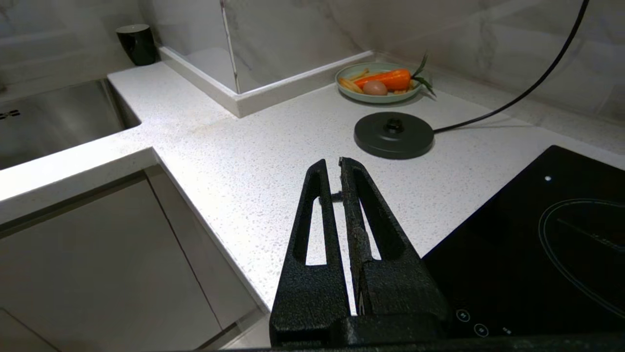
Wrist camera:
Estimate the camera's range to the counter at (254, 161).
The camera sees the counter at (254, 161) at a depth of 0.541 meters.
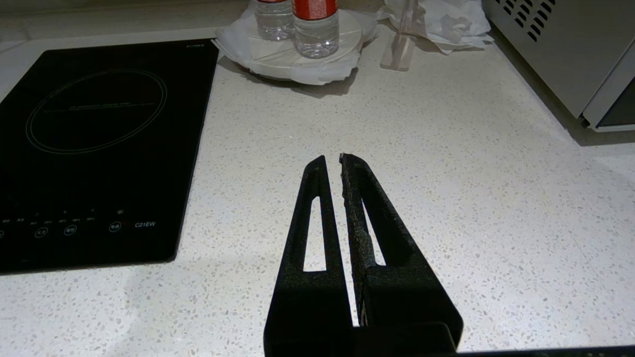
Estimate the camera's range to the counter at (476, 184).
The camera sees the counter at (476, 184) at a depth of 0.383 meters.
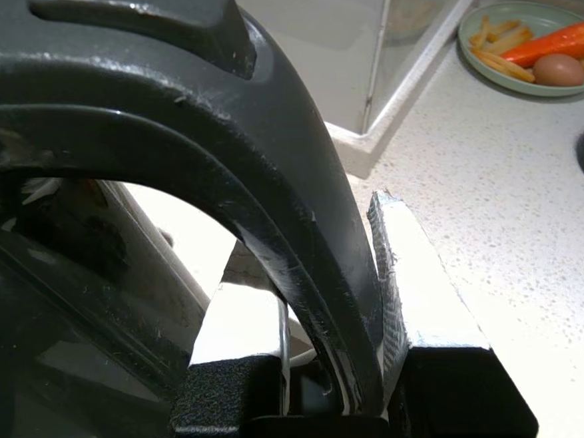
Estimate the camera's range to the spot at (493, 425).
The camera sees the spot at (493, 425) at a depth of 0.062 meters.
